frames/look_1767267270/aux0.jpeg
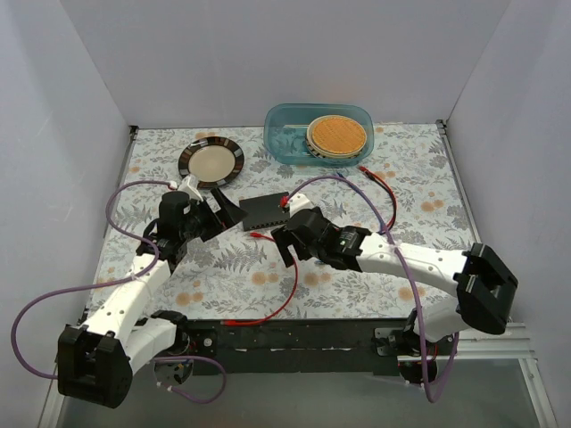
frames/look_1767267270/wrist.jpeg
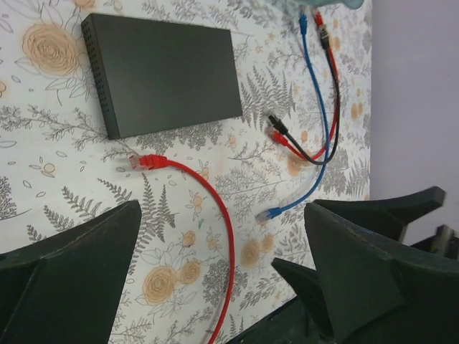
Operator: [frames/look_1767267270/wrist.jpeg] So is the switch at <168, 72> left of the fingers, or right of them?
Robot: Left, I think.
